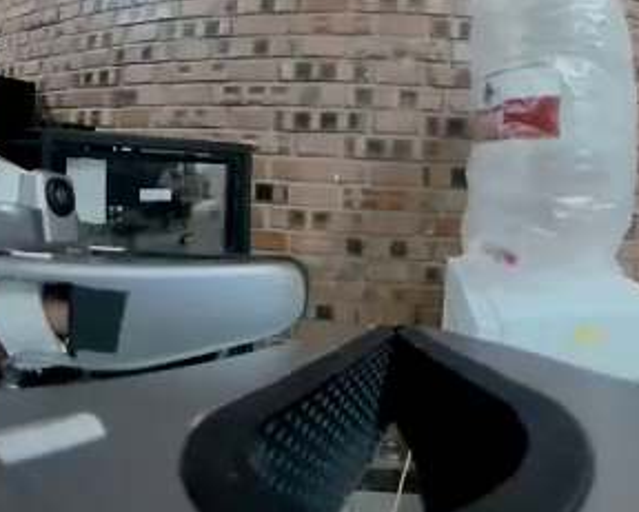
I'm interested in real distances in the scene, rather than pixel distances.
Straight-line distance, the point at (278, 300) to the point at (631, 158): 47 cm.
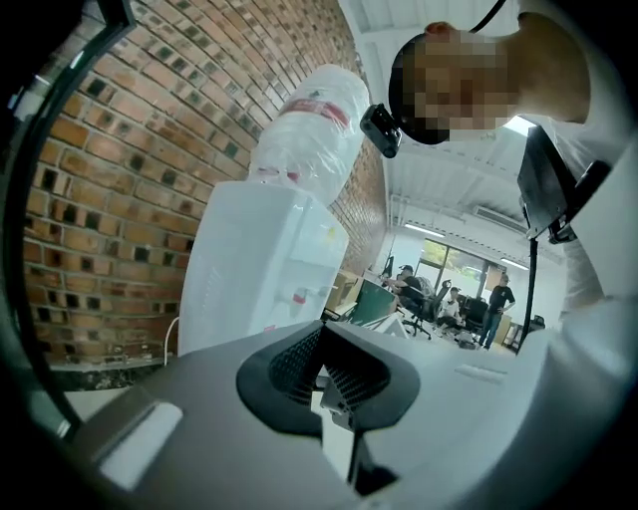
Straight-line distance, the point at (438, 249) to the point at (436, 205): 179 cm.
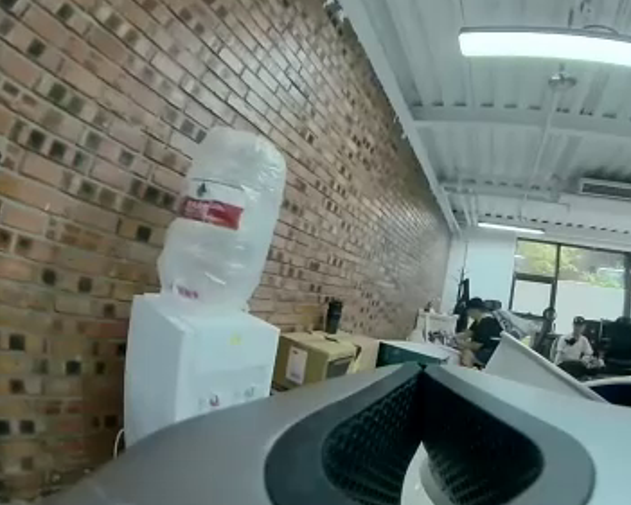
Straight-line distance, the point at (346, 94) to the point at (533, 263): 416 cm.
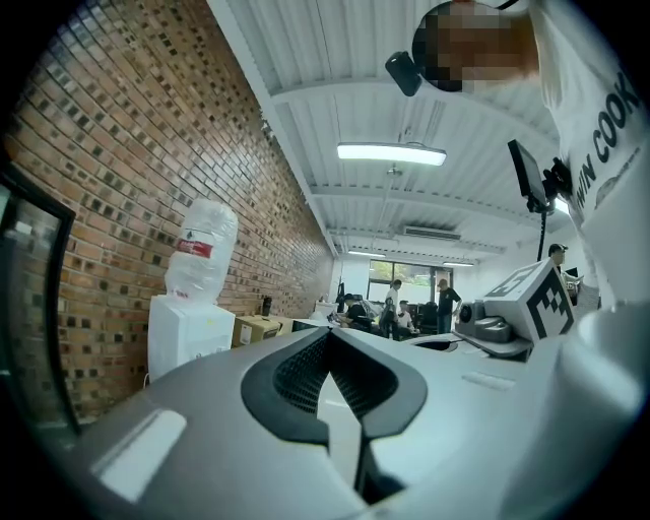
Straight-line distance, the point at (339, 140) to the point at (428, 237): 267 cm.
